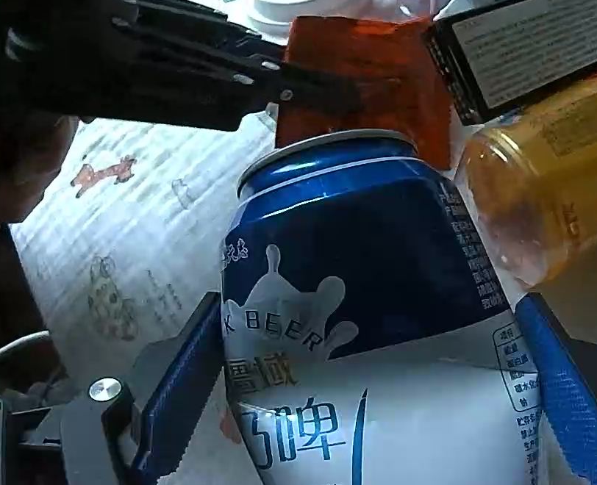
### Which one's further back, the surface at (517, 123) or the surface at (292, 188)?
the surface at (517, 123)

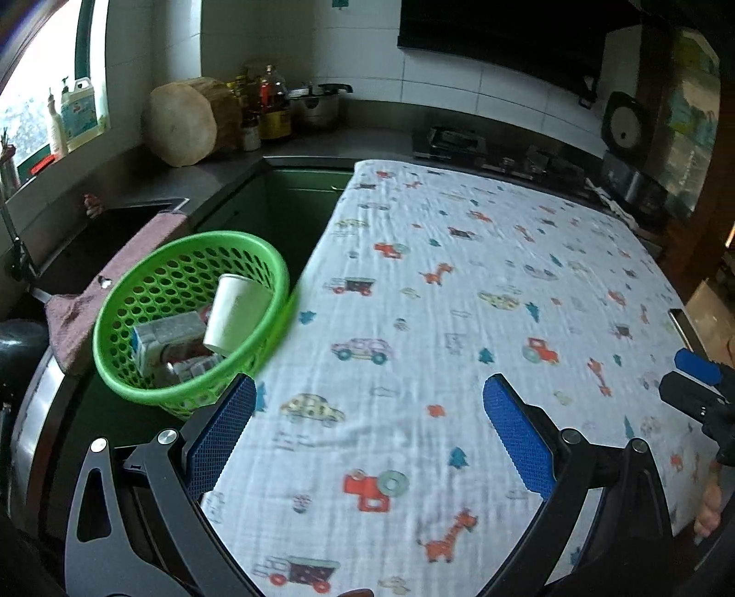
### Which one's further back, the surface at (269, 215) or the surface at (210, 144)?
the surface at (269, 215)

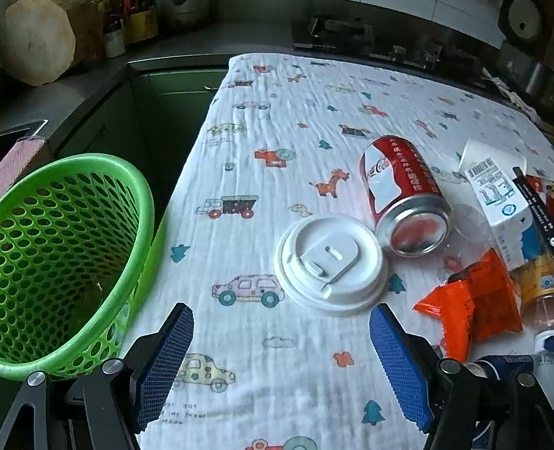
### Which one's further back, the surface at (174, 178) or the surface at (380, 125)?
the surface at (174, 178)

